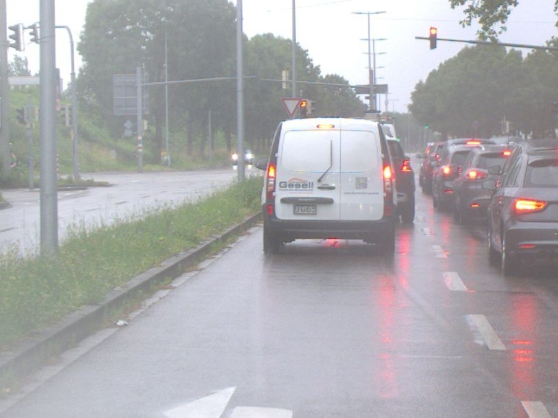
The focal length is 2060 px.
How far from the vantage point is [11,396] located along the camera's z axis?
11.8 m

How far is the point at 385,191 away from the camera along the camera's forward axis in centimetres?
2654

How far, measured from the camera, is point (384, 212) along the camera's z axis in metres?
26.6

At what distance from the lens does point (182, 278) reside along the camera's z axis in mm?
21003

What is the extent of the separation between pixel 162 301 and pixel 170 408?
23.7ft

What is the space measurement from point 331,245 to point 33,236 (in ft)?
32.1

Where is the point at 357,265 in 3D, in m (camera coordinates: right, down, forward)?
(1.01, 0.72, 26.69)

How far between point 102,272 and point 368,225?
8.85 m

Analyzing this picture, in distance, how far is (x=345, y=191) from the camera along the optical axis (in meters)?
26.5

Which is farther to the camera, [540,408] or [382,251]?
[382,251]

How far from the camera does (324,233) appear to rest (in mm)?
27161

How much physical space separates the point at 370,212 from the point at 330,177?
68 cm

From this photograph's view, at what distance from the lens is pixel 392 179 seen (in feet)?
87.1

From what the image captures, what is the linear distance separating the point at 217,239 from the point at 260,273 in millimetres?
3921

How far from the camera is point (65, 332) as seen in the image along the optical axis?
1422cm

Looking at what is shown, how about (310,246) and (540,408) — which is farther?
(310,246)

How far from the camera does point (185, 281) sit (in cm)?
2122

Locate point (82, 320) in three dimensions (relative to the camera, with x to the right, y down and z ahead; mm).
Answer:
(-1449, 816, 15170)

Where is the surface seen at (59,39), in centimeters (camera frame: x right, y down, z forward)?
(-207, -159, 1946)

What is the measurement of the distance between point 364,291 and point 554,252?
4212 mm
